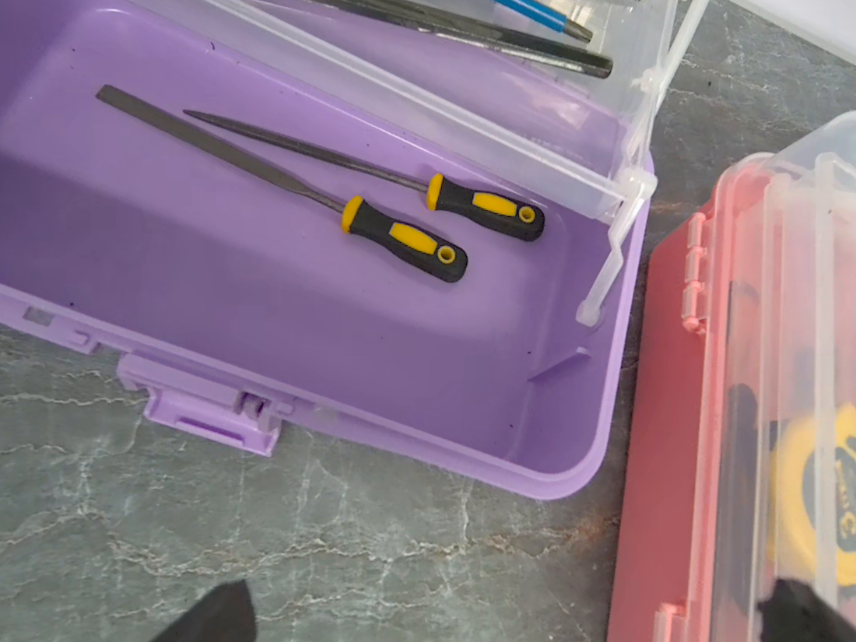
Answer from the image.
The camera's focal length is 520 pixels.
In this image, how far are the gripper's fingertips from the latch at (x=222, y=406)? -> 10.6 cm.
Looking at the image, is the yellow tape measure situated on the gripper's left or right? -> Right.
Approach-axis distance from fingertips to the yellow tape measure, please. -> 5.8 cm.
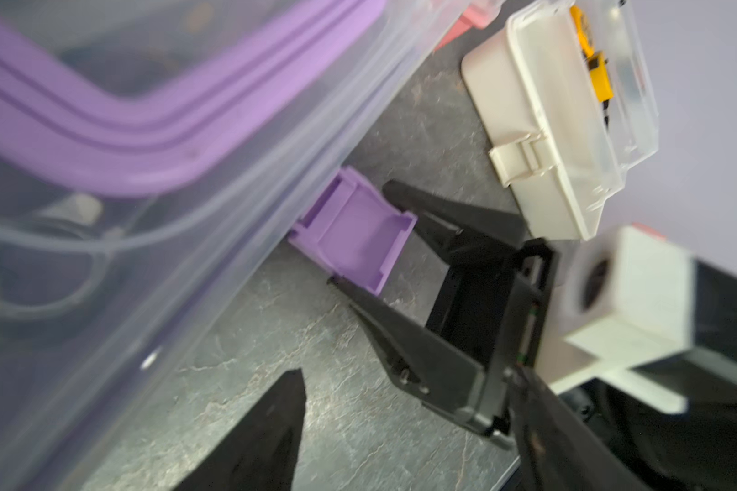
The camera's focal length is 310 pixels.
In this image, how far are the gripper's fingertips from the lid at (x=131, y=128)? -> 9.3 cm.
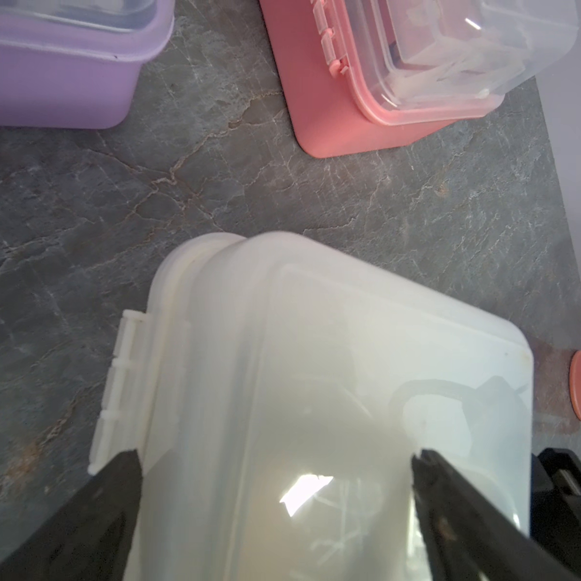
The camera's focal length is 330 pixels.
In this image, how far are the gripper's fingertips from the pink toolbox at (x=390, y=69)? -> 19.0 cm.
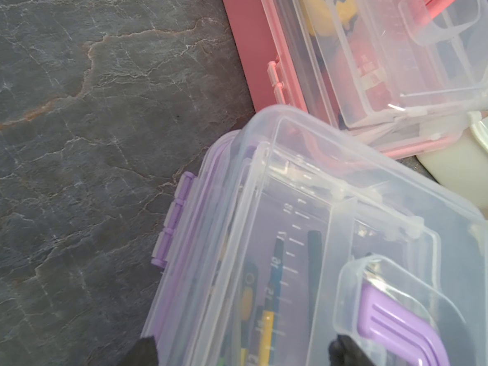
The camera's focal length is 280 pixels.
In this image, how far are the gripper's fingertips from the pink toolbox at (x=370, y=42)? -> 18.3 cm.
